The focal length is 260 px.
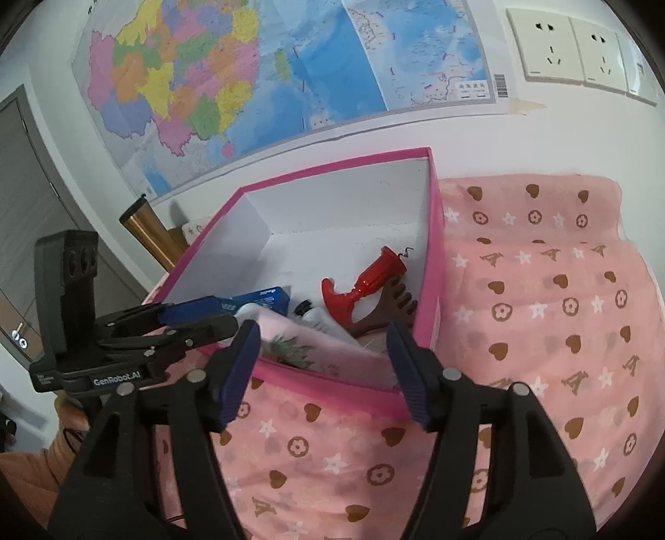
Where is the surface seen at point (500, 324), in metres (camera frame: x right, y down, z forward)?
(0.161, 0.056, 0.187)

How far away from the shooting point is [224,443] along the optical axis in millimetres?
206

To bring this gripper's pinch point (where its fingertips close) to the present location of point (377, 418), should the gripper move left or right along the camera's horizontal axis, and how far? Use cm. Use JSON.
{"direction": "right", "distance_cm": 4.3}

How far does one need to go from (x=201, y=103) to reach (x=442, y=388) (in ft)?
1.520

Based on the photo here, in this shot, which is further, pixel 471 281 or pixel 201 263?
pixel 201 263

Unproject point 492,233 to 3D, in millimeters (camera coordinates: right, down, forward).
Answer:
(209, -36, 267)

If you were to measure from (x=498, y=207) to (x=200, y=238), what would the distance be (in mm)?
386

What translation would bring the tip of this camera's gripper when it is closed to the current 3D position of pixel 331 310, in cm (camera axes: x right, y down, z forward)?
(0.8, 1.5, 14.0)

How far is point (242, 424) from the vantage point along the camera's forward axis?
21.7 cm

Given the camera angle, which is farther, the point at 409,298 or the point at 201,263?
the point at 201,263

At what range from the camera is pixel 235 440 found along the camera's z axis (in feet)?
0.671

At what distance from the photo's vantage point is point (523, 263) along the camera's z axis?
21.6 centimetres

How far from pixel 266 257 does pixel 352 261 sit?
153mm

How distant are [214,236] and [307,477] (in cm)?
31.7

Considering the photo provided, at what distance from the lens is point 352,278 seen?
30.2 centimetres

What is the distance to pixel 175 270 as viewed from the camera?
0.286 m

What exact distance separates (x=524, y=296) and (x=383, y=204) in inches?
7.94

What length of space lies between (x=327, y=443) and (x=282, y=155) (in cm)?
37.1

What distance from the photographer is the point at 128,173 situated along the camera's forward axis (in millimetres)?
559

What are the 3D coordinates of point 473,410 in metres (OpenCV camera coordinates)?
(0.043, 0.042, 0.055)

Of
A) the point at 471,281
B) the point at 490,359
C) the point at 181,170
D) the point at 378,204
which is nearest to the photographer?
the point at 490,359

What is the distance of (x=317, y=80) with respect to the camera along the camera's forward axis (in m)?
0.256

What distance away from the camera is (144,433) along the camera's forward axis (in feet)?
0.156

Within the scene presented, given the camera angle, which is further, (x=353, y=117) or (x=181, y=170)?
(x=181, y=170)

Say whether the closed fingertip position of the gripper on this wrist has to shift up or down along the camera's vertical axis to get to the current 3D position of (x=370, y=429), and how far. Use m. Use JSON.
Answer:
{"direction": "down", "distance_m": 0.100}

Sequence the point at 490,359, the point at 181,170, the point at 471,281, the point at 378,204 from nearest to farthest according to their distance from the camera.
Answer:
the point at 490,359
the point at 471,281
the point at 378,204
the point at 181,170

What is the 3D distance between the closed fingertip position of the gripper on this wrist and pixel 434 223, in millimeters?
109
